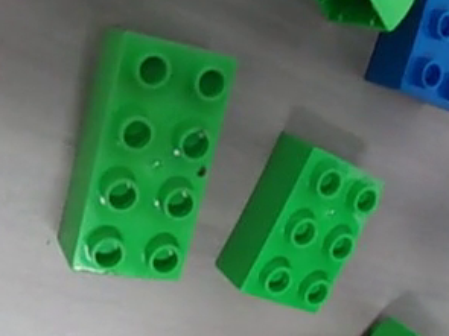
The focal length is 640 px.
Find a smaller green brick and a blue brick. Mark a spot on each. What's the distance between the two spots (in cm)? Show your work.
Smaller green brick: pixel (292, 240), depth ≈ 18.0 cm
Blue brick: pixel (426, 58), depth ≈ 19.1 cm
Gap across the image ≈ 7.0 cm
Depth gap = 19.1 - 18.0 = 1.1 cm
Distance = √(gap across the image² + depth gap²) = √(7.0² + 1.1²) = 7.1 cm
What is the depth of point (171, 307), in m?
0.195
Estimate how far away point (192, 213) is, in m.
0.167
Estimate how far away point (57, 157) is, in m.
0.174
